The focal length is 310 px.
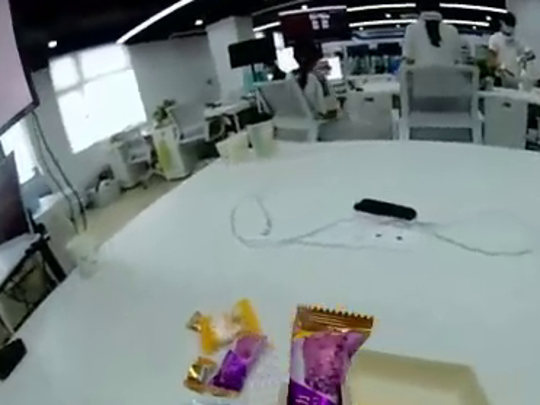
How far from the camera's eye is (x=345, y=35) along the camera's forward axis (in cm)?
249.9

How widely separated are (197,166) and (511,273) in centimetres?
393.4

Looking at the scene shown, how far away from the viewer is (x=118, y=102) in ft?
15.542

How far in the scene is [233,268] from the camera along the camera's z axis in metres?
0.478

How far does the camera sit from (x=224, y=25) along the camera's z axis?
556.1 centimetres

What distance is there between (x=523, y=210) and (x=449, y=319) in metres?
0.334

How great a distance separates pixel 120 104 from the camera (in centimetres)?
476.5

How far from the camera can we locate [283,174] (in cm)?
83.0

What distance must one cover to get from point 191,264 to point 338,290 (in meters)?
0.274

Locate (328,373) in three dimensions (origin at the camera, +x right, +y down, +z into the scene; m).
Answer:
(0.023, 0.072, 0.114)

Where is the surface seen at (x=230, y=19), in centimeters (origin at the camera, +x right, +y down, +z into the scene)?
(-91.8, -375.1, 546.0)

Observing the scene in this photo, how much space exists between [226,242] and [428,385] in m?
0.424

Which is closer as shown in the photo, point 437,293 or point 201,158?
point 437,293

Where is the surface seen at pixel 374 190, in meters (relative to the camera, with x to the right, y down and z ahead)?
(0.216, -0.030, 0.617)

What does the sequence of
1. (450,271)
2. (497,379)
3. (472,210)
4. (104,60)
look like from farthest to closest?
1. (104,60)
2. (472,210)
3. (450,271)
4. (497,379)

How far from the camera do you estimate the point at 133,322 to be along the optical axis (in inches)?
16.41

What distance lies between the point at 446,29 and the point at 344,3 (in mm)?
4441

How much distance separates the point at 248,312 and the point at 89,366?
263mm

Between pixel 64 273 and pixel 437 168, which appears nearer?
pixel 437 168

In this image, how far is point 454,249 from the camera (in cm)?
38.6

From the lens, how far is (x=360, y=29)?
554.4cm

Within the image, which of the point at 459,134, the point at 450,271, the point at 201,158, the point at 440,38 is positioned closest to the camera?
the point at 450,271

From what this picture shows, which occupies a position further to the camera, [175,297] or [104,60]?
[104,60]
